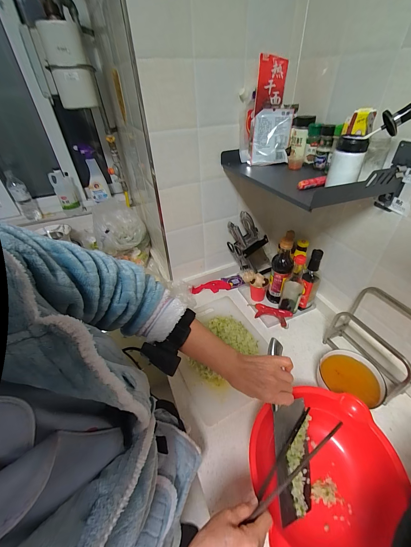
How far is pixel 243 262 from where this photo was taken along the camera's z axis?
1032 mm

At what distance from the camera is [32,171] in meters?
1.259

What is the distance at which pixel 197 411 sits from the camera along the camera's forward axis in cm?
63.7

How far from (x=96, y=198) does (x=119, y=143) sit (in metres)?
0.298

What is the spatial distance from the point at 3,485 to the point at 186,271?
2.657 feet

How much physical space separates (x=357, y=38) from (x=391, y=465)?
3.157 feet

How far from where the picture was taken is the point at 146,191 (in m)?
1.296

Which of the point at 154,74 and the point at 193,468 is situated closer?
the point at 193,468

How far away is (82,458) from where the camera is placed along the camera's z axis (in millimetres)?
233

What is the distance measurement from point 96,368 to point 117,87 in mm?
937

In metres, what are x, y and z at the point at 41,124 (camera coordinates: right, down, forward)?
(-0.708, -0.647, 1.050)

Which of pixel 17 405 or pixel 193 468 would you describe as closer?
pixel 17 405

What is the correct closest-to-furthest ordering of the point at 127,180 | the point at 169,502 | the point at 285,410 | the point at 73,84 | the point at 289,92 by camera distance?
the point at 169,502 < the point at 285,410 < the point at 289,92 < the point at 73,84 < the point at 127,180

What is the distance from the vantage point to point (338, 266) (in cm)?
75.8

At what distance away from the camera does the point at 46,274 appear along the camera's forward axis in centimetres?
24.6

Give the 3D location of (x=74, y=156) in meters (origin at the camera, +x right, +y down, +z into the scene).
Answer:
(-0.609, -0.548, 1.130)

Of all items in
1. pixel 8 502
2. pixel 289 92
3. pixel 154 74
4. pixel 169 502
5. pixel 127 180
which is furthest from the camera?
pixel 127 180

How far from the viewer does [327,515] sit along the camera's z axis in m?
0.470

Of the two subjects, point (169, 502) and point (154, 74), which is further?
point (154, 74)

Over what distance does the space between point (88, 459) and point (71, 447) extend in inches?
0.86

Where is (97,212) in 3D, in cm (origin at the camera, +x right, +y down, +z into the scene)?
(-43.4, -24.7, 97.7)

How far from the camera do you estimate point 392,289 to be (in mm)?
607

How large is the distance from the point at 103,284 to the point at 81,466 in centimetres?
19.0
